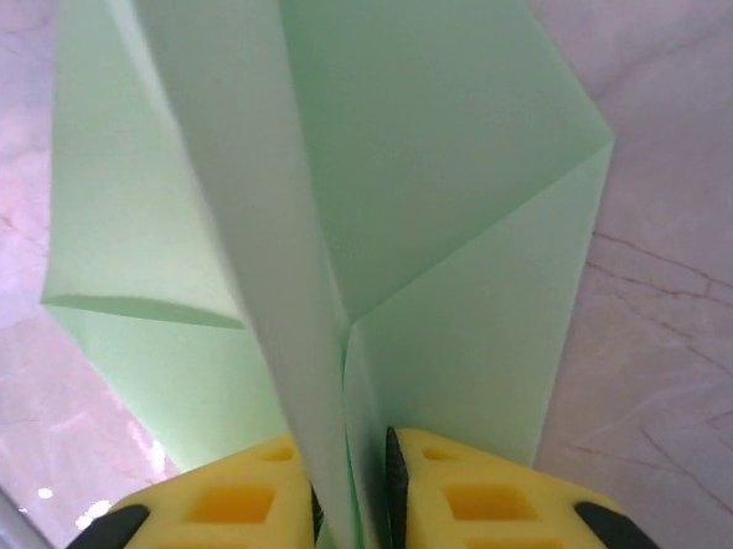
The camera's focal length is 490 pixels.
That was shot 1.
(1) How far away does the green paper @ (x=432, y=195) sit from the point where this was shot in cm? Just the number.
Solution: 7.9
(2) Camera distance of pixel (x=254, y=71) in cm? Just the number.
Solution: 7.7
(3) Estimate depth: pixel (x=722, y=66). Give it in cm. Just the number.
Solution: 5.7
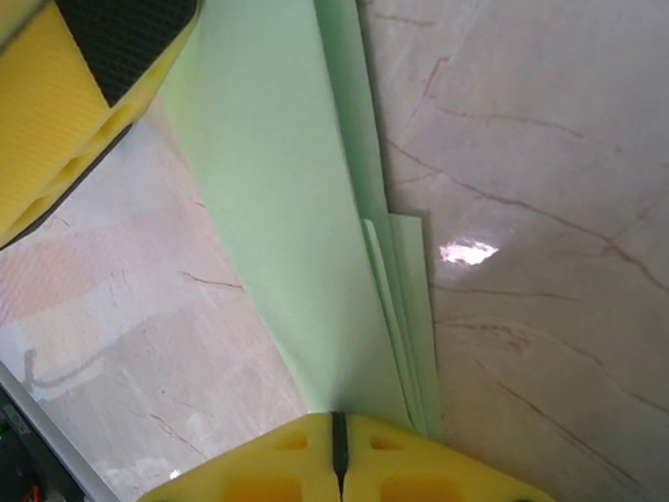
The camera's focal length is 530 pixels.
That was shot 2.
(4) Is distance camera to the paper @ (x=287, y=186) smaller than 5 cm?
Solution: No.
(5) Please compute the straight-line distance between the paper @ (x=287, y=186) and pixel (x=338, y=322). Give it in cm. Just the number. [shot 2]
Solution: 2.3
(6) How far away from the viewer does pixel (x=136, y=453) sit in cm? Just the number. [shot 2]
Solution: 20.5
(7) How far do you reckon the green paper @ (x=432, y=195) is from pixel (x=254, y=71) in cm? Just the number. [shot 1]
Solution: 3.5
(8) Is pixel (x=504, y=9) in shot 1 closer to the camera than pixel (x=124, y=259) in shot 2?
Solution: Yes.
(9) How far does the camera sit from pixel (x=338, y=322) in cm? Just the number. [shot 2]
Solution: 8.4
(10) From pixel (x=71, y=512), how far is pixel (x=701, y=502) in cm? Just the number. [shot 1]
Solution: 21.7
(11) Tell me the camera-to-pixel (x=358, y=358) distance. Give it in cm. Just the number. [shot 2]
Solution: 8.4
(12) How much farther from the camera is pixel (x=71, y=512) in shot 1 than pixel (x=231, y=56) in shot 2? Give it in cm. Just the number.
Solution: 11.6
